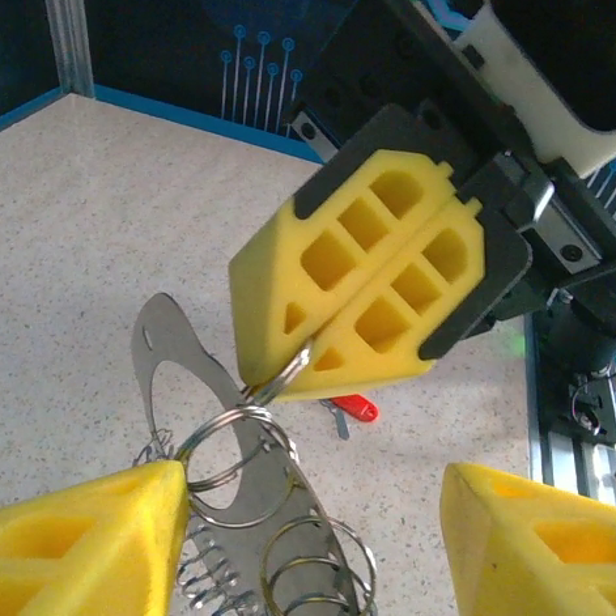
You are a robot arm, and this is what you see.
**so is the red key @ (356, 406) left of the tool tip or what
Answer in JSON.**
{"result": false}

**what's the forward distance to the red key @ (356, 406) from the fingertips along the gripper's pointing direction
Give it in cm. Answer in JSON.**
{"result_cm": 28.2}

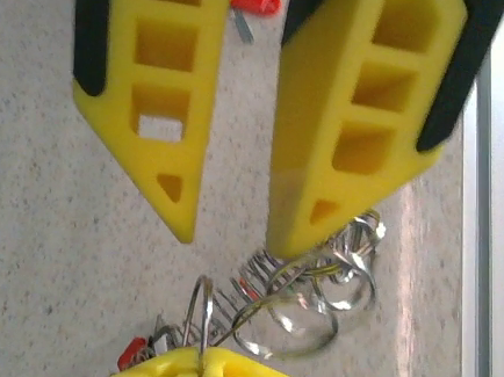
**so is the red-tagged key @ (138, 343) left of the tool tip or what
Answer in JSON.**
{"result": true}

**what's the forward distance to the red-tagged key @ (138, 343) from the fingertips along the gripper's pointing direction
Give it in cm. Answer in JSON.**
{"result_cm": 16.8}

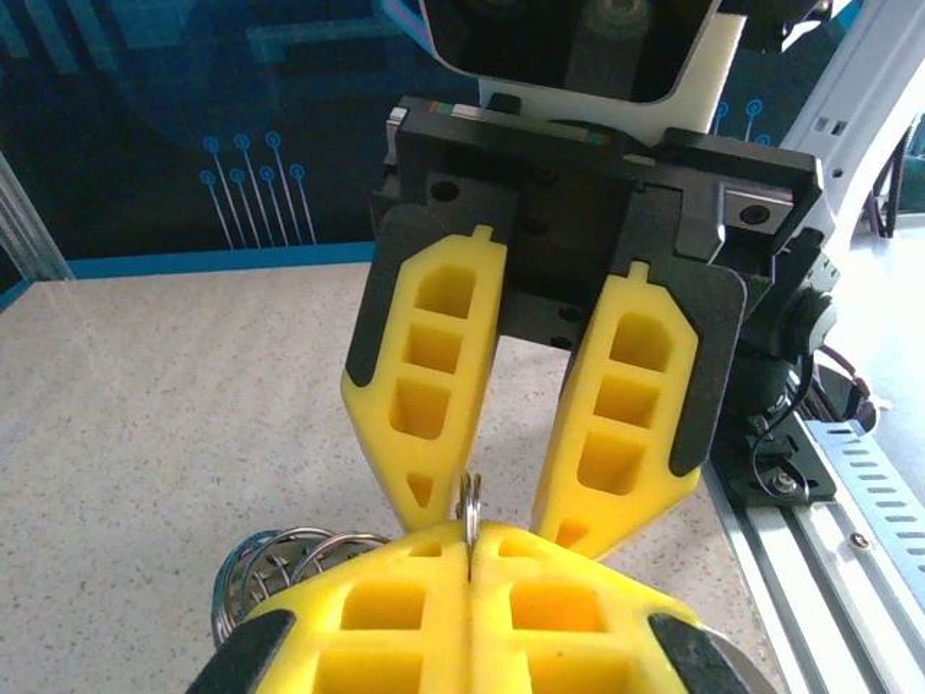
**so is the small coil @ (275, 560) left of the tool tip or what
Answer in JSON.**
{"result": true}

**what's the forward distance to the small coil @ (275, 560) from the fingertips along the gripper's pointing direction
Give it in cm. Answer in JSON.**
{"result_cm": 18.0}

